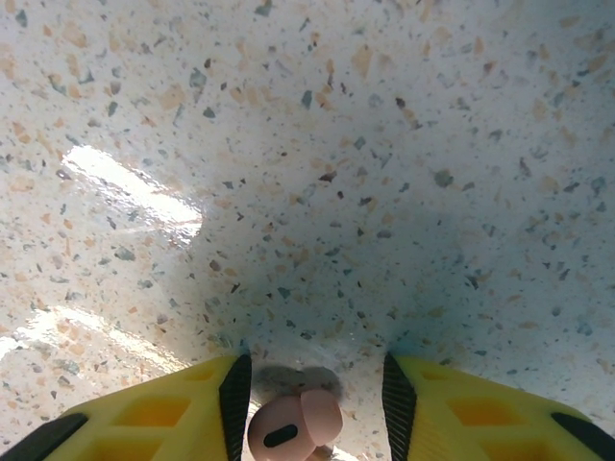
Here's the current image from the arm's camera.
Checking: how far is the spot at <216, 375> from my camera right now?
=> Maybe 78 mm.
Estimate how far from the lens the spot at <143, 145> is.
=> Depth: 75 mm.
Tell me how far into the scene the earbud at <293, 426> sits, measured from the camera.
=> The depth is 85 mm.
